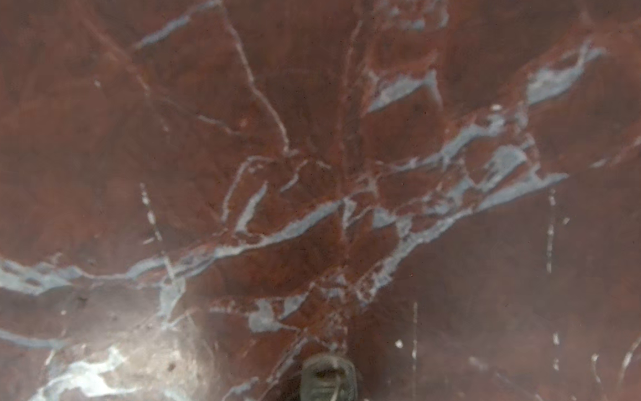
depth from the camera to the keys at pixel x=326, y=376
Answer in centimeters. 9.6 centimeters
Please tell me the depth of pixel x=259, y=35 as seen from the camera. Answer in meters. 0.079 meters
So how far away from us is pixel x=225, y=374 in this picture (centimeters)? 9.4 centimeters
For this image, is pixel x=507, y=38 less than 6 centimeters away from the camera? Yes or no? no
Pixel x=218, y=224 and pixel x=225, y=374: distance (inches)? 1.5 inches
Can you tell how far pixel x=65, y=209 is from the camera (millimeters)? 82 millimeters
